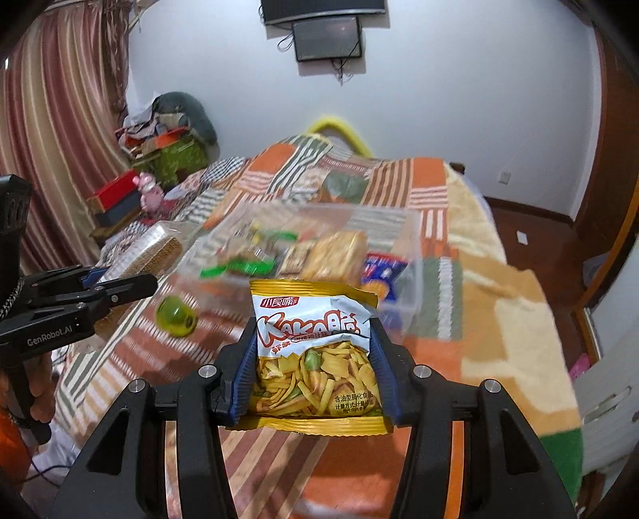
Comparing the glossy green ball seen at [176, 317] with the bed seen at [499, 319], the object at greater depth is the glossy green ball.
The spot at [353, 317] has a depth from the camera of 0.108 m.
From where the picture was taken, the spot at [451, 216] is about 0.490 m away.
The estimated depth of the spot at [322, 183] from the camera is 0.611 m.
